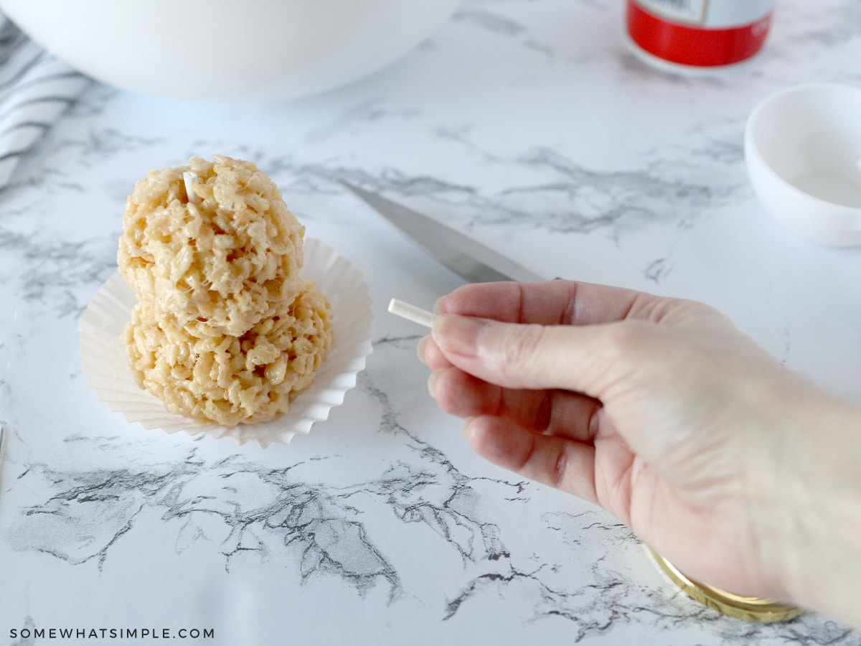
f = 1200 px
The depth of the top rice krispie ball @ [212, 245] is 14.0 in.
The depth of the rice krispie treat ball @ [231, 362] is 15.0 in.
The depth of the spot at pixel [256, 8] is 16.6 in.
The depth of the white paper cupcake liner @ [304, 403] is 15.7 in.
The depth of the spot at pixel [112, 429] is 15.7 in.
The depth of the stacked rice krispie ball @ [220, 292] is 14.1 in.
